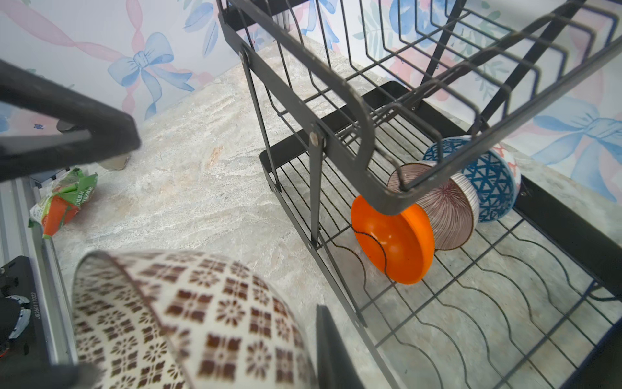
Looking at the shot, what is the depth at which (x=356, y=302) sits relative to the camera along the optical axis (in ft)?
0.966

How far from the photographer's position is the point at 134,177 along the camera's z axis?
1.425 feet

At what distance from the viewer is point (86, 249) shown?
0.372 m

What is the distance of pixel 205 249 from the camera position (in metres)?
0.352

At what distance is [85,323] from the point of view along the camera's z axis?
9.0 centimetres

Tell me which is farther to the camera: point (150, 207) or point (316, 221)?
point (150, 207)

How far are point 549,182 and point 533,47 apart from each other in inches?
9.68

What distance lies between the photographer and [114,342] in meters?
0.097

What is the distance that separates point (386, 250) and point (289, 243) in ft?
0.467

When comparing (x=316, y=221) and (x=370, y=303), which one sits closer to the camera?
(x=316, y=221)

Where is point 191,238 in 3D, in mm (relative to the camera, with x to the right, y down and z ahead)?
(-172, 68, 364)

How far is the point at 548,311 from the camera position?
0.265 meters

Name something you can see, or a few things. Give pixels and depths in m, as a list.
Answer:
- orange bowl (390, 239): 0.294 m
- blue patterned bowl (488, 182): 0.255 m
- pink striped bowl (447, 216): 0.274 m

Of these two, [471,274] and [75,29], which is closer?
[471,274]

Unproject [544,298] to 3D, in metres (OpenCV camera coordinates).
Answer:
(0.312, 0.120, 0.272)

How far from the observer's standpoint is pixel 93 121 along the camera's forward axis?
0.078 m

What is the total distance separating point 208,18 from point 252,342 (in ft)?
2.214

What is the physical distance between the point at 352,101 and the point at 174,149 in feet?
1.536
